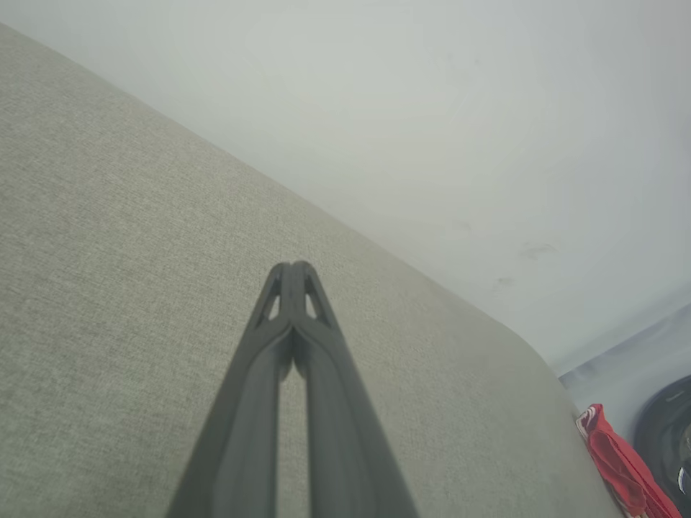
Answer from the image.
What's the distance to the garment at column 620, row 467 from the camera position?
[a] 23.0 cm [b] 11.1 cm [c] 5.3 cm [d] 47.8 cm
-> d
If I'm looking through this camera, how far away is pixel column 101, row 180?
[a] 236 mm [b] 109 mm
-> a
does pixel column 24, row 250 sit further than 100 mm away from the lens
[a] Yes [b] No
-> a
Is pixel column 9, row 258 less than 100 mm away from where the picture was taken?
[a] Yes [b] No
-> b
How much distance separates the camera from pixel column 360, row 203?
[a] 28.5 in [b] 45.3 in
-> a
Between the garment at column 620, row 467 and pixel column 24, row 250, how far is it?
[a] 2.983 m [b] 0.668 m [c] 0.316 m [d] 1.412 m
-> b
